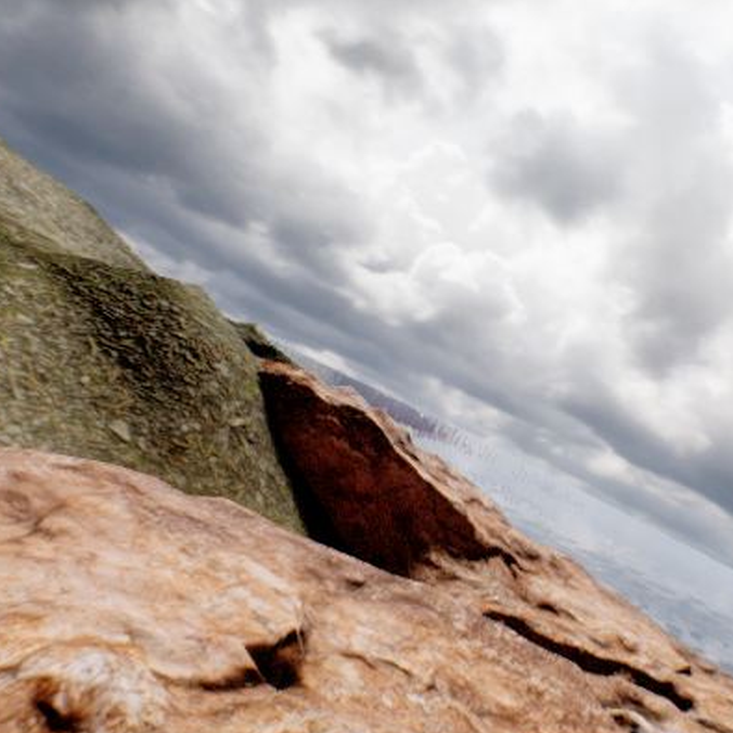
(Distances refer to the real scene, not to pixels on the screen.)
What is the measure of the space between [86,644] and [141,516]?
8.75 m

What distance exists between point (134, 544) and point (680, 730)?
31182 mm

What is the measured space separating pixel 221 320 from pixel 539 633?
117 ft

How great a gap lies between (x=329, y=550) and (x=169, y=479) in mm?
9766

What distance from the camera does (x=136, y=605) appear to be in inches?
893

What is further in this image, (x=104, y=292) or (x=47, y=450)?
(x=104, y=292)

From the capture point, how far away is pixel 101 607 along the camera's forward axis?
71.7 feet

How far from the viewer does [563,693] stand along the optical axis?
31770 millimetres

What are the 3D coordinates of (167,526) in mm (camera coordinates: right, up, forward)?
(-8463, -6881, 28741)

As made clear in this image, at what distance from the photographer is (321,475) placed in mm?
49016

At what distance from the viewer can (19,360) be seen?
34554mm

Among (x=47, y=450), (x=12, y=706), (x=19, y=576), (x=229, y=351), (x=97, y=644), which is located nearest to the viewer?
(x=12, y=706)

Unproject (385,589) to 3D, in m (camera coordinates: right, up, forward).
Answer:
(1.34, -12.20, 34.56)

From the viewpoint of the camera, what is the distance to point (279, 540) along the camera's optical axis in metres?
34.0

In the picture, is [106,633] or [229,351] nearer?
[106,633]

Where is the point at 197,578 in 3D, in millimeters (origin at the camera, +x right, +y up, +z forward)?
(-6462, -8304, 26023)

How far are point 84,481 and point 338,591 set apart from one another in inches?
531

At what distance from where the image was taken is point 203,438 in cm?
3998

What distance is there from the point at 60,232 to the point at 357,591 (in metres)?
51.3

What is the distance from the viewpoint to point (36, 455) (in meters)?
28.3

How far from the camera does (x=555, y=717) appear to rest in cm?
2985

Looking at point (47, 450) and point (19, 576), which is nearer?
point (19, 576)

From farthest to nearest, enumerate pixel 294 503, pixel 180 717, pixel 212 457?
pixel 294 503
pixel 212 457
pixel 180 717
